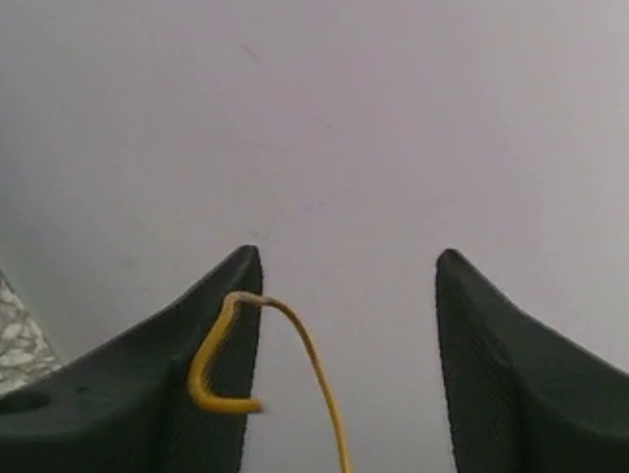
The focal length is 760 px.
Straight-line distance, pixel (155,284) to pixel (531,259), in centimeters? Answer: roughly 33.7 centimeters
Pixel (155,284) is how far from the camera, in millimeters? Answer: Roughly 703 millimeters.
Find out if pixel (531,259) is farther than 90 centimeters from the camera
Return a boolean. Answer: False
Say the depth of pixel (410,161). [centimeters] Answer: 64.2 centimeters from the camera.
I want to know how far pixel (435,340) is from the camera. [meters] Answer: The depth is 0.686 meters.
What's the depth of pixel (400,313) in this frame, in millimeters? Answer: That's 682 millimeters.
